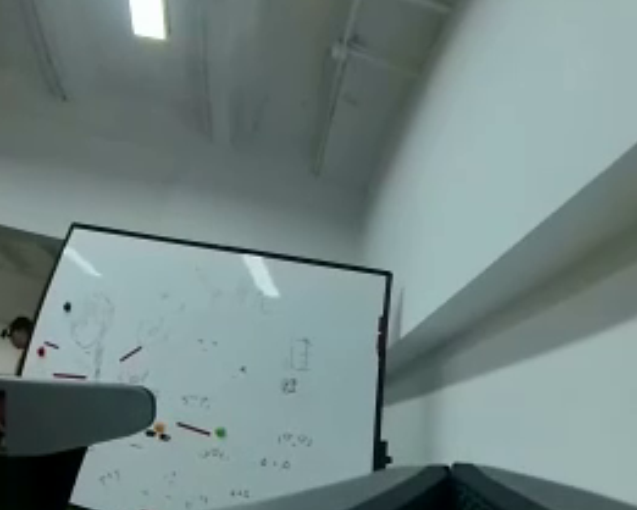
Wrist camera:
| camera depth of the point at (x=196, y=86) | 2765 millimeters |
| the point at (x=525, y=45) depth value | 672 millimeters |
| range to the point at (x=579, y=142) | 430 millimeters |
